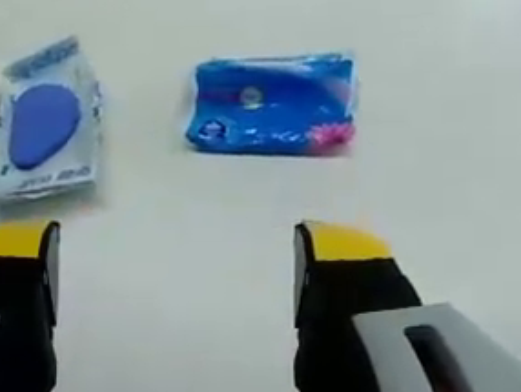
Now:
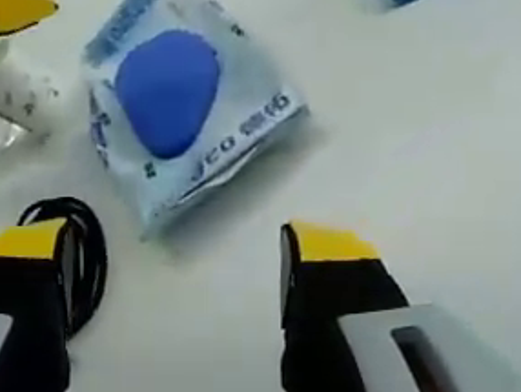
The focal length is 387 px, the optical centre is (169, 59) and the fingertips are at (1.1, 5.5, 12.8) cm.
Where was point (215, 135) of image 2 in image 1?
[46, 170]
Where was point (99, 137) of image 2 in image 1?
out of view
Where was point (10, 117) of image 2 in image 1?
out of view
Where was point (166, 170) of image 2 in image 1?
[11, 175]
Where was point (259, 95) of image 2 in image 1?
[80, 160]
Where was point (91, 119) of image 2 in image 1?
out of view
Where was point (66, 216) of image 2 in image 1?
out of view
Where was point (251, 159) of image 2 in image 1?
[52, 194]
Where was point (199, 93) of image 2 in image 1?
[53, 139]
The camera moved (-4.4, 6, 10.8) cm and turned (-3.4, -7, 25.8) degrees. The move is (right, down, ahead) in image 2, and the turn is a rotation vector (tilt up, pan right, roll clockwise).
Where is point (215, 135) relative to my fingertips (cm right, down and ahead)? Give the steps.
Match in image 1: (46, 170)
Lens distortion: too large to triangulate
Estimated depth ~ 20.9 cm
Right of the camera = (x - centre x) * depth / focal length = (215 - 169) * 20.9 / 387 = 2.5 cm
Down from the camera = (y - centre y) * depth / focal length = (135 - 59) * 20.9 / 387 = 4.1 cm
From the fingertips = (right, down, depth) - fingertips = (2.5, 4.1, 20.9) - (1.1, 5.5, 12.8) = (1.4, -1.4, 8.1) cm
Would the fingertips close on that exact spot? no
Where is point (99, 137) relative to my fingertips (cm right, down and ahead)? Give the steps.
Match in image 1: out of view, so can't triangulate
Estimated depth ~ 27.9 cm
Right of the camera ~ -5.2 cm
Down from the camera ~ 5.8 cm
From the fingertips = (right, down, depth) - fingertips = (-5.2, 5.8, 27.9) - (1.1, 5.5, 12.8) = (-6.3, 0.3, 15.1) cm
Would the fingertips close on that exact spot? no
